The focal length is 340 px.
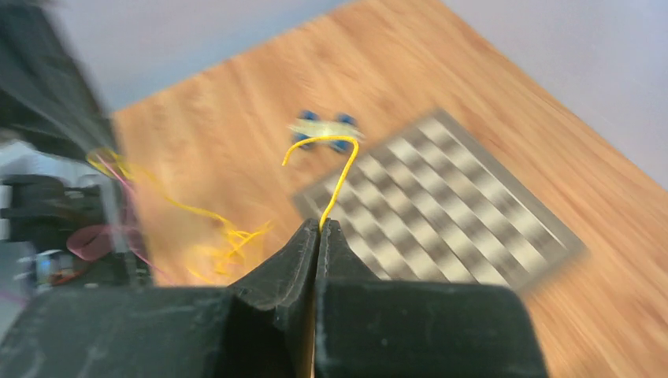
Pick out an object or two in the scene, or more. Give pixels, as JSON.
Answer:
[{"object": "yellow strand", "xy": [339, 184]}]

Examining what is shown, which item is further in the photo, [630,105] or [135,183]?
[135,183]

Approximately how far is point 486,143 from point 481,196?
11.0cm

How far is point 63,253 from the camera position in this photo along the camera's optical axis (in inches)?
19.71

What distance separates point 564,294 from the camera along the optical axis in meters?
0.43

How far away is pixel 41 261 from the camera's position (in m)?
0.54

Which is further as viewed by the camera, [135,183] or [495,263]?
[135,183]

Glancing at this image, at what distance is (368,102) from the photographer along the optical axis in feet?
1.99

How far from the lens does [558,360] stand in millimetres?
396

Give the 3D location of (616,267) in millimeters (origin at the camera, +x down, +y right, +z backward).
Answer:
(104, 370, -433)

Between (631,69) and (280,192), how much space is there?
20.23 inches

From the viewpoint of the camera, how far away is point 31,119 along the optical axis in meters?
0.23

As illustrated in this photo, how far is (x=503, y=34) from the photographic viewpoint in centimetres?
59.8

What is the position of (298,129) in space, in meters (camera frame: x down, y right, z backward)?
(-0.097, -0.053, -0.569)

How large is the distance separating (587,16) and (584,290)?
366 mm

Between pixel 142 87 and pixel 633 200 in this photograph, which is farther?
pixel 142 87

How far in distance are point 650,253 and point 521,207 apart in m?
0.17

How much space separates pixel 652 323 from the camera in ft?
1.32
